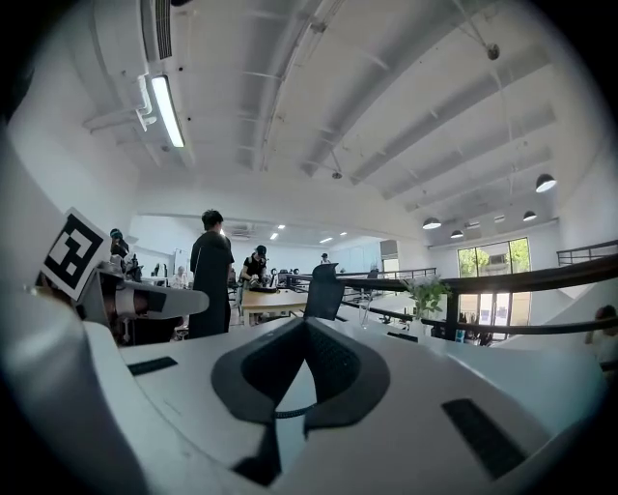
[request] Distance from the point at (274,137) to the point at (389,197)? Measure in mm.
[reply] Best guess: 4090 mm.
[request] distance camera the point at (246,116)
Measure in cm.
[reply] Roughly 191 cm from the viewpoint.
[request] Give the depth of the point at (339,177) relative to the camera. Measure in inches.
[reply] The depth is 105 in.
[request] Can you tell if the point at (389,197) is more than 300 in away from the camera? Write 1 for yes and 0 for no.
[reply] 0
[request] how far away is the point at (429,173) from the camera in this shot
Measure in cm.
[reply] 320 cm or so.
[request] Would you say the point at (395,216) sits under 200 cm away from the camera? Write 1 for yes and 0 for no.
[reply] 0
